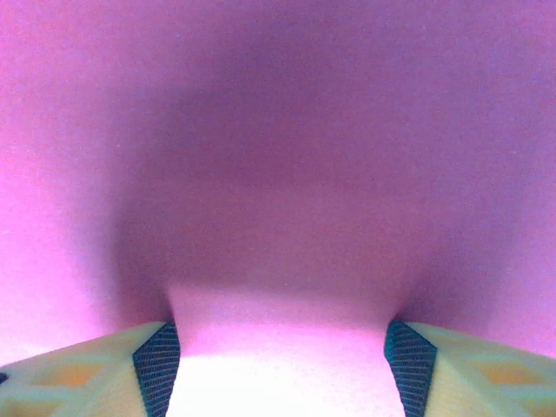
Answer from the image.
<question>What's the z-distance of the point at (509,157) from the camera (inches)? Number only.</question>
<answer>3.0</answer>
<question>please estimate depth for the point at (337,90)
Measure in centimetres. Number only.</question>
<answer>7.1</answer>
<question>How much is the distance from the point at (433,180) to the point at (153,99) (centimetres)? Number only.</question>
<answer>6.4</answer>
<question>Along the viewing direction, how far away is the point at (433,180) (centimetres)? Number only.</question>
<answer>7.7</answer>
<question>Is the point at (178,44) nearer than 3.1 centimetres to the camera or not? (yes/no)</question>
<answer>no</answer>
